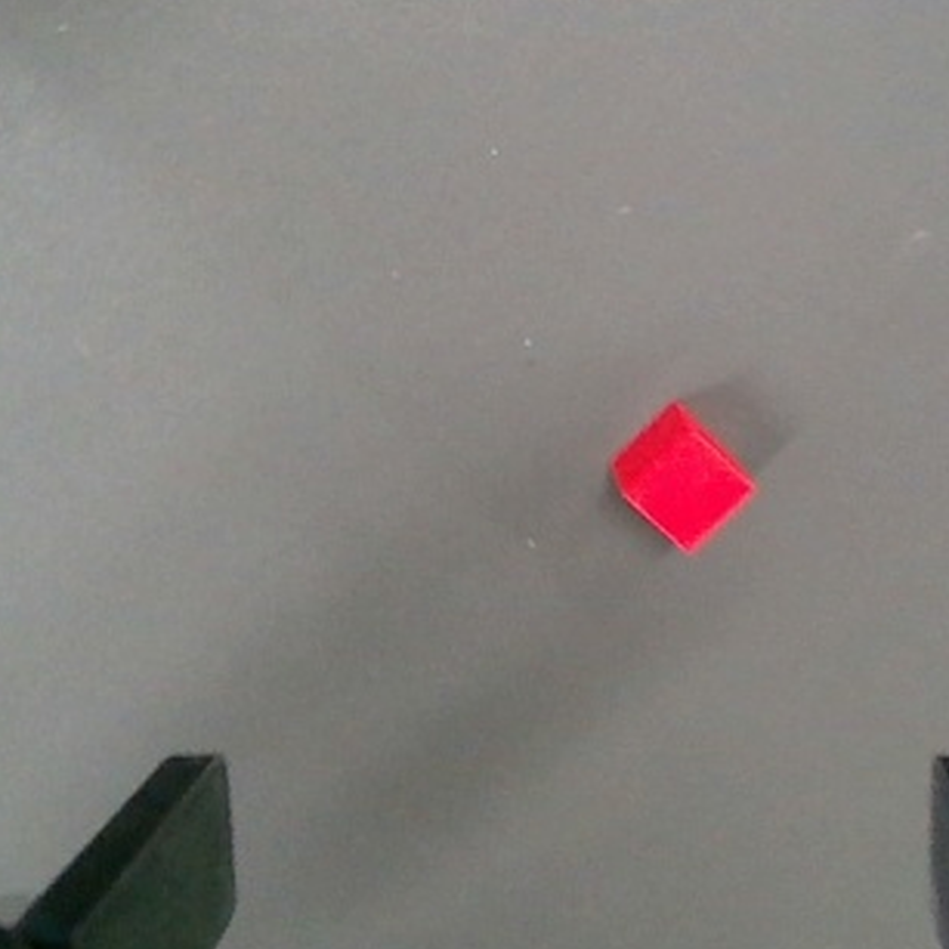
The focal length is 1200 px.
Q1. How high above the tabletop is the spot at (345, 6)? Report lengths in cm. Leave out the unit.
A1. 0.0

